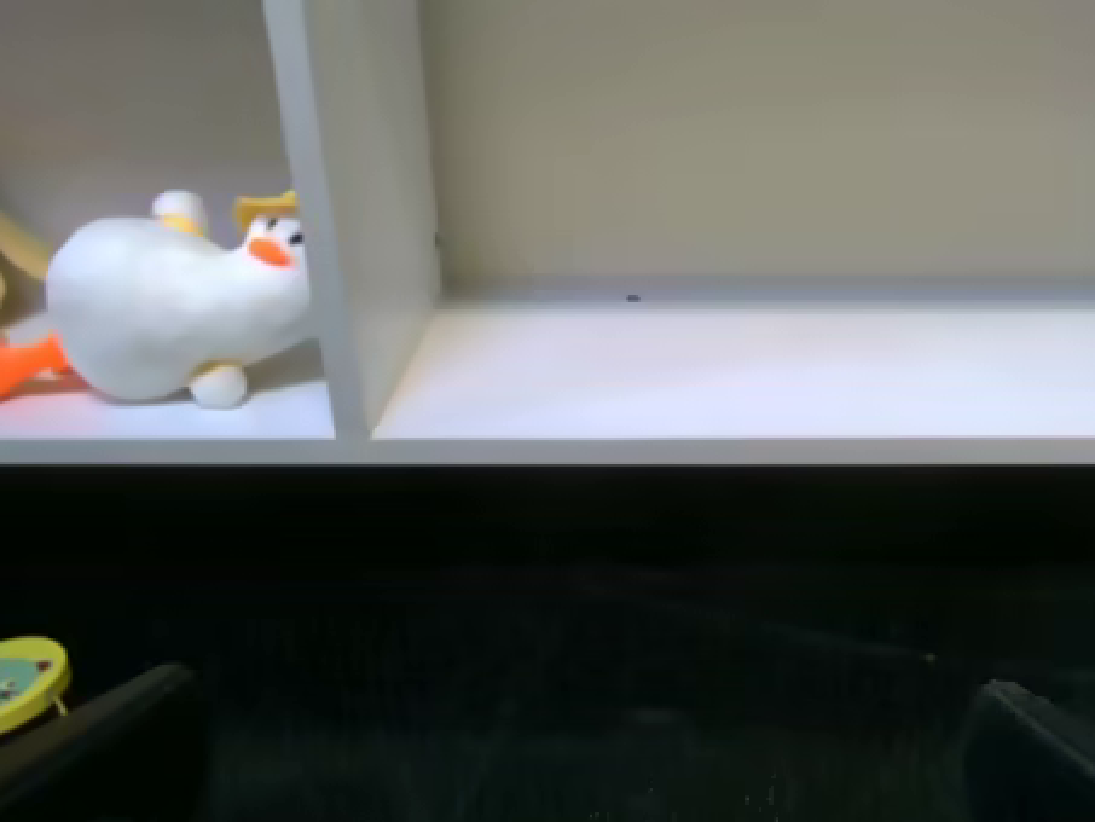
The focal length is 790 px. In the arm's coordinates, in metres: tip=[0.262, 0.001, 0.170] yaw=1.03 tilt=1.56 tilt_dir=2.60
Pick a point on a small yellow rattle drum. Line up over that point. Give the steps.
Small yellow rattle drum: pixel (1, 685)
Going straight down, the gripper lands: below the image
Gap right in the image ≈ -0.226 m
Gap up in the image ≈ 0.135 m
Image right, in the arm's axes = (cos(yaw), sin(yaw)) = (cos(1.03), sin(1.03)) = (0.515, 0.857)
Image up, in the arm's axes = (-sin(yaw), cos(yaw)) = (-0.857, 0.515)
Move = gap right × image right + gap up × image up = -0.226 × (0.515, 0.857) + 0.135 × (-0.857, 0.515) = (-0.232, -0.124) m
New position = tip + move = (0.262, 0.001) + (-0.232, -0.124) = (0.030, -0.123) m
Length of the move = √((-0.232)² + (-0.124)²) = 0.263 m
Already lined up (within 0.02 m)? 0.263 ≥ 0.02, so no
